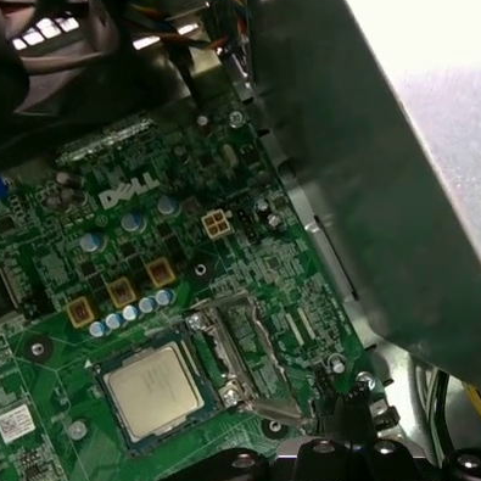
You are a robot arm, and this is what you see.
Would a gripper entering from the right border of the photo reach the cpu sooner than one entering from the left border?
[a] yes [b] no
[b]
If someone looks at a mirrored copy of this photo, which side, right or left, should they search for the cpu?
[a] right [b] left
[a]
